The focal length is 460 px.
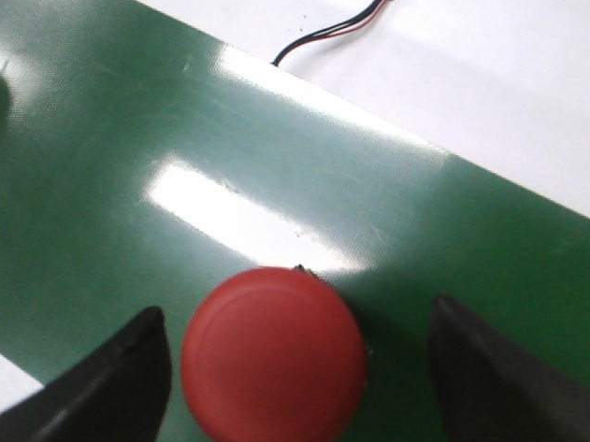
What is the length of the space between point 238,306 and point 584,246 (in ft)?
0.41

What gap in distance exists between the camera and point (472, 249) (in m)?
0.16

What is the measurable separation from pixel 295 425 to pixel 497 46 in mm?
234

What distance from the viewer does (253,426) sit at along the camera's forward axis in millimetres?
96

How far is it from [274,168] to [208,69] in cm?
5.1

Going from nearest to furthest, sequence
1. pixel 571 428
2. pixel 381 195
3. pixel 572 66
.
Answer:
pixel 571 428 < pixel 381 195 < pixel 572 66

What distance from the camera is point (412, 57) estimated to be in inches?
10.02

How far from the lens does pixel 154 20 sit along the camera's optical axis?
19.4cm

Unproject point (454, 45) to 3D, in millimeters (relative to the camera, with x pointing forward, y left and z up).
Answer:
(253, -88, 97)

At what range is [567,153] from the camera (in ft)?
0.78

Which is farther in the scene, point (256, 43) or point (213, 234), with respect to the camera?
point (256, 43)

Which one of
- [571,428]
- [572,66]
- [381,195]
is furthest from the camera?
[572,66]

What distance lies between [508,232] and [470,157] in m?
0.09

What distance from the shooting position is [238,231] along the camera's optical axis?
17.4 cm

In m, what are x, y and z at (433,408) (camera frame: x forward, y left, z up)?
(0.157, -0.046, -0.063)

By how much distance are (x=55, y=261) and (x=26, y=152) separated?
0.158ft

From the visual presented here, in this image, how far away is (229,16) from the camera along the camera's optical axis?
26.9 centimetres

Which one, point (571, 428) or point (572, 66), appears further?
point (572, 66)

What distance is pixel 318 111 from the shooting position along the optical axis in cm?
17.8

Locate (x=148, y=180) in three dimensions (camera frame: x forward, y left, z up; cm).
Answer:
(18.2, 5.8, 1.6)

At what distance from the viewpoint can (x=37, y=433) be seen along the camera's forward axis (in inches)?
2.56

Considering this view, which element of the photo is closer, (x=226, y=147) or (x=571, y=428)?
(x=571, y=428)

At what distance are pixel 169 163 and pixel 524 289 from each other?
0.14m
